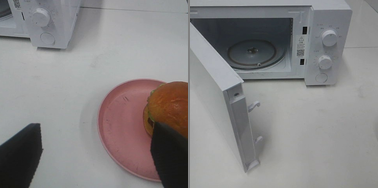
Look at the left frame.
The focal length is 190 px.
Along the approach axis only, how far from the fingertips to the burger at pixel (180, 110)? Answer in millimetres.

136

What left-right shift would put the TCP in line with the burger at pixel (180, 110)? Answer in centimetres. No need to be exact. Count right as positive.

12

